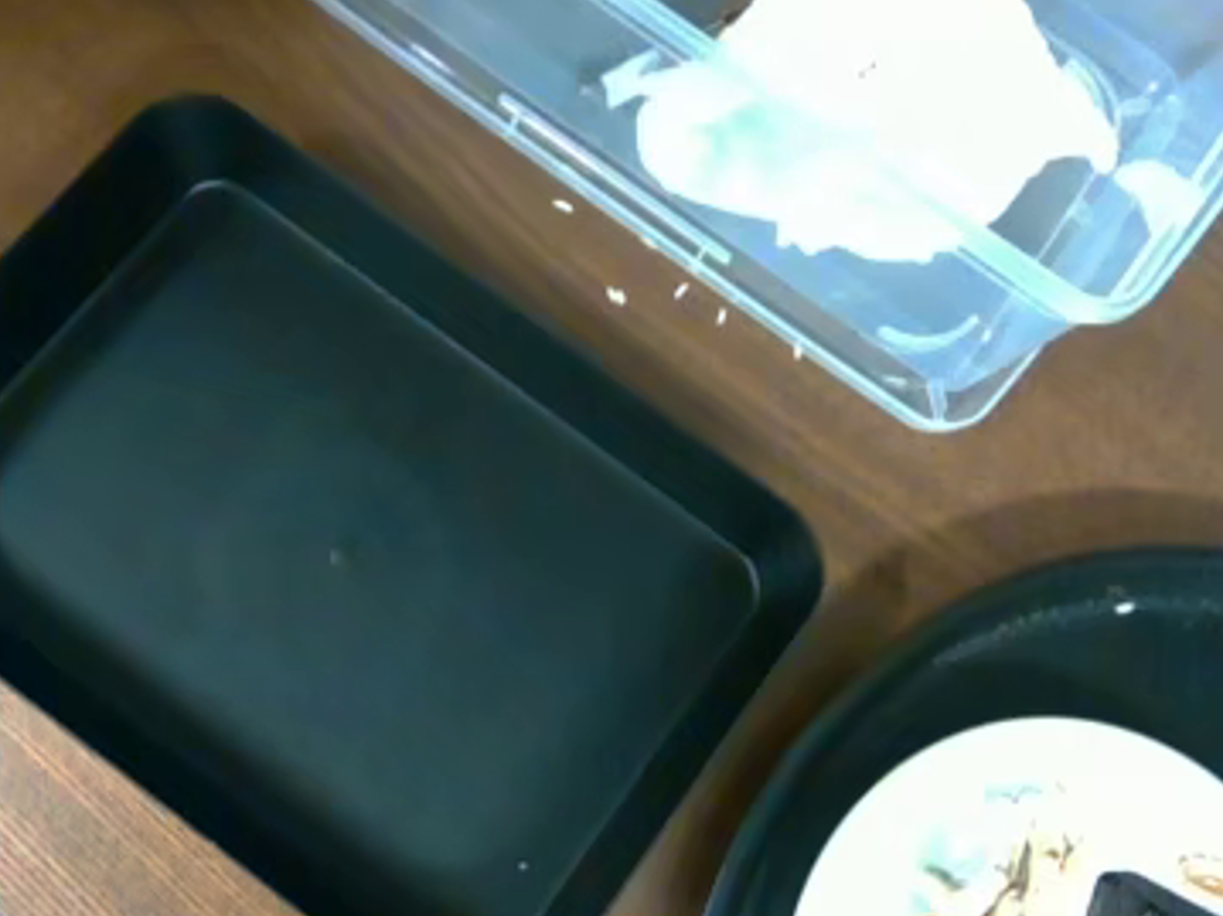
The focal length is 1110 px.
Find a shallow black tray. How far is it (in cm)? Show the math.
Location: (233, 475)
Endpoints: (139, 780), (499, 301)
Apparent size = sqrt((499 - 139)^2 + (780 - 301)^2) = 599 px
Real size: about 19.8 cm
Depth = focal length * real size / apparent size = 1110 * 19.8 / 599 = 36.7 cm
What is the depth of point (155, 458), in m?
0.377
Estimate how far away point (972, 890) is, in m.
0.361
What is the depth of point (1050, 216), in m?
0.422
